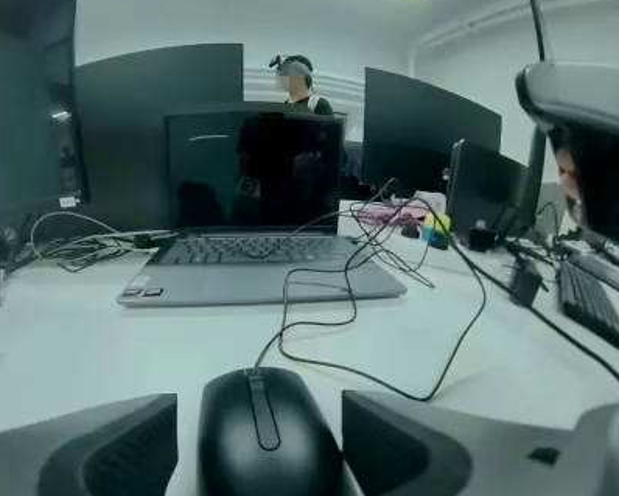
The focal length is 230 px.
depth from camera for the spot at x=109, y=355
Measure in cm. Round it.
approx. 13 cm

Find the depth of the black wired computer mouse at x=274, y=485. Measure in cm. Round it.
approx. 5 cm

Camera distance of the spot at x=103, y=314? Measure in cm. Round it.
approx. 17 cm

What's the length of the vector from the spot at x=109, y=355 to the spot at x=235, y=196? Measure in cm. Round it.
approx. 32 cm

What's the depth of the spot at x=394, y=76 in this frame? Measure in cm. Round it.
approx. 66 cm

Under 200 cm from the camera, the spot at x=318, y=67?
no

